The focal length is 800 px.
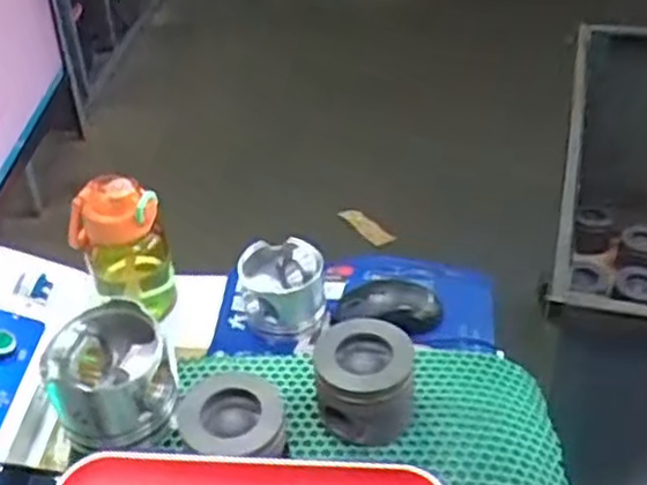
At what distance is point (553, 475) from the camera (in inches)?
29.58

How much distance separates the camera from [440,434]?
750mm

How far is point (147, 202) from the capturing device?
82.5 cm

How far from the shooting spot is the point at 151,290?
916 millimetres

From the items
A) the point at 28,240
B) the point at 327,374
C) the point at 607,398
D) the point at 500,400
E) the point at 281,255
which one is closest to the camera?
the point at 327,374

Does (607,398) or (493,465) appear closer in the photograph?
(493,465)

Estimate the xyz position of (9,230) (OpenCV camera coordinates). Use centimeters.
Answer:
(-94.7, -3.7, 238.4)

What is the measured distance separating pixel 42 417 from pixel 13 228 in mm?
1758

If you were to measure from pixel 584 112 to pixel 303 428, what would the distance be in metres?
1.009

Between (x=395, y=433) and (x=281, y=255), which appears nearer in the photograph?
(x=395, y=433)

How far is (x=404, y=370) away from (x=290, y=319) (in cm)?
18.6

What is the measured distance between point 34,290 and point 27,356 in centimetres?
9.1

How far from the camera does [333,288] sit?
3.141ft

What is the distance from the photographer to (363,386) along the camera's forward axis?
2.296 feet

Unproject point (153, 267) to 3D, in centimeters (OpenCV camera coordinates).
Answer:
(-19.3, 2.8, 90.2)

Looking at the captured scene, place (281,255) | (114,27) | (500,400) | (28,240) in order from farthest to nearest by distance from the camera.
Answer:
(114,27) → (28,240) → (281,255) → (500,400)

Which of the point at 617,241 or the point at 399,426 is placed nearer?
the point at 399,426

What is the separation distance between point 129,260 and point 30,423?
0.678ft

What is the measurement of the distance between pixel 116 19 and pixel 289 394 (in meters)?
2.280

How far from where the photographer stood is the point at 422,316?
2.906 ft

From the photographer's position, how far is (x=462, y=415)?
76.9 centimetres

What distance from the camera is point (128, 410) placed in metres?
0.710

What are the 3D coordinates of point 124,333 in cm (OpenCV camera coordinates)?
(-19.0, 8.7, 75.9)
